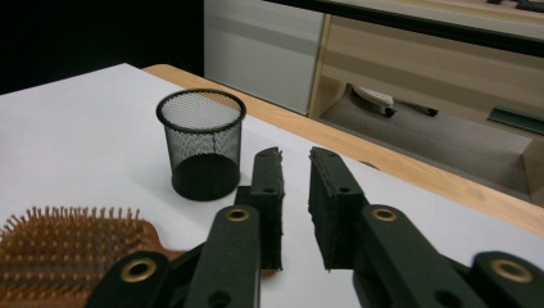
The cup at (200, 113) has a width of 74 mm.
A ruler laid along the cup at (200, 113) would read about 127 mm.
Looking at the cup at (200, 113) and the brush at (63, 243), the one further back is the cup.
